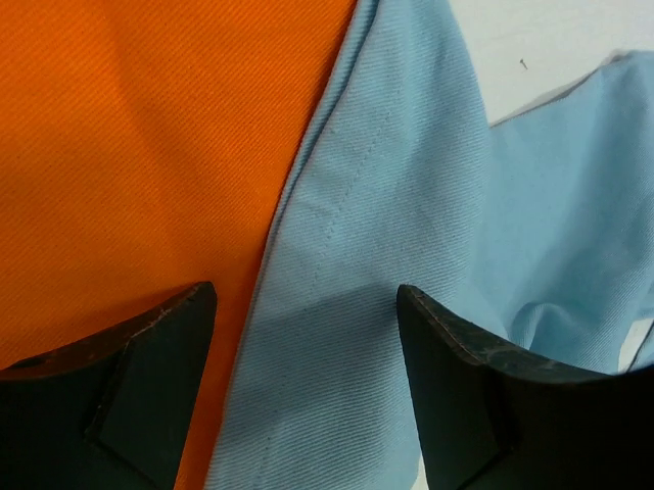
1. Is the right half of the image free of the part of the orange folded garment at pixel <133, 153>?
Yes.
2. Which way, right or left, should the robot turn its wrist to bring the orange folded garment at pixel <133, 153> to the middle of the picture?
Left.
